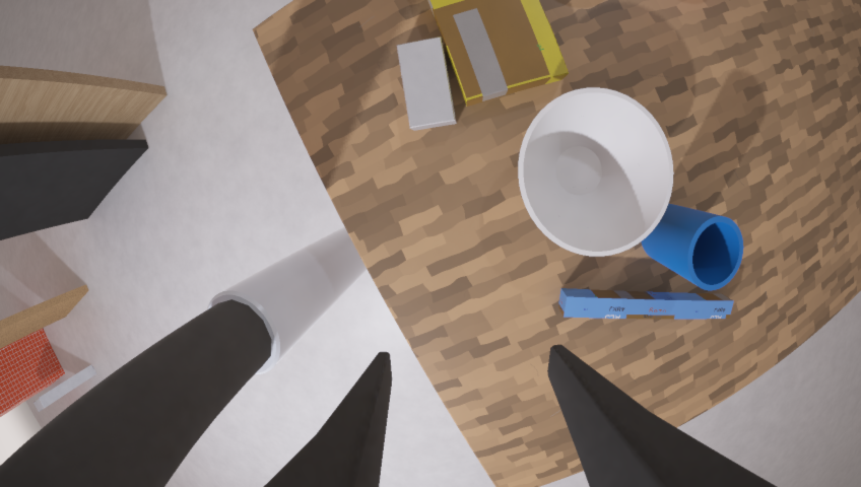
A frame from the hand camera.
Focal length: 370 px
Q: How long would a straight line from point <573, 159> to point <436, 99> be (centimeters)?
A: 11.4 centimeters
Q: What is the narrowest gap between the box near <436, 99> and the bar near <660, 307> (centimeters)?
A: 15.7 centimeters
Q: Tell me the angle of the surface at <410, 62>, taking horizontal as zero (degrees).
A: 0 deg
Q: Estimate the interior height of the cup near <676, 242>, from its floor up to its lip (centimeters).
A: 7.1 centimeters
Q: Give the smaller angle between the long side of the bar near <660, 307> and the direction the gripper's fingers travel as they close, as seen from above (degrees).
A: 4 deg
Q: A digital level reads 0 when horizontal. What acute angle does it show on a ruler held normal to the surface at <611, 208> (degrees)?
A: 34 deg
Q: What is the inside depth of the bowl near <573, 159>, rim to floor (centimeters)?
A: 5.2 centimeters
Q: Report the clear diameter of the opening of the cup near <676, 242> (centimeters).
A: 4.3 centimeters
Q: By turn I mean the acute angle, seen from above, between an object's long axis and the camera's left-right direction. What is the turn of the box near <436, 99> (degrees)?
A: 81 deg
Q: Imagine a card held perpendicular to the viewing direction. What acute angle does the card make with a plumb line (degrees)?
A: 76 deg
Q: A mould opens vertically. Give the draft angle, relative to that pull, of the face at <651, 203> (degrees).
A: 28 deg
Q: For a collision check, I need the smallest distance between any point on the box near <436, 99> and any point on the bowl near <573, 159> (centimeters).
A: 5.6 centimeters
